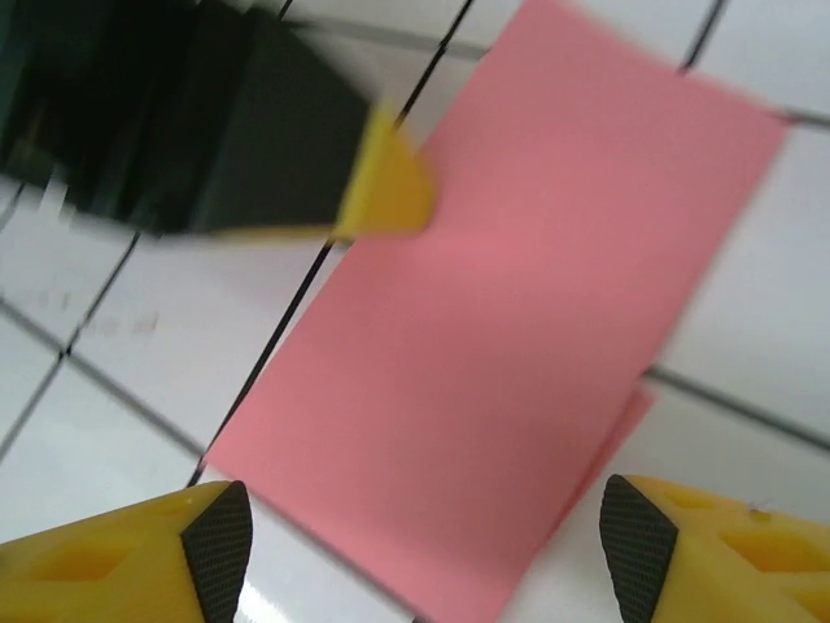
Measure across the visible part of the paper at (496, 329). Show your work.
Physical span ≈ 20.9 cm
Edge pixels: (339, 553), (676, 74)
Span in pixels = sqrt((676 - 339)^2 + (553 - 74)^2) = 586 px
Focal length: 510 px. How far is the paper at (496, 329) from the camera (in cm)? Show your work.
Depth = focal length * physical span / span in pixels = 510 * 20.9 / 586 = 18.2 cm
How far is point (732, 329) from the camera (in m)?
0.16
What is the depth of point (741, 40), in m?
0.18
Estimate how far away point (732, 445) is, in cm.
14.7
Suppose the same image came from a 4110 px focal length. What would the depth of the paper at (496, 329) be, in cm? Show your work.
Depth = focal length * physical span / span in pixels = 4110 * 20.9 / 586 = 146.6 cm
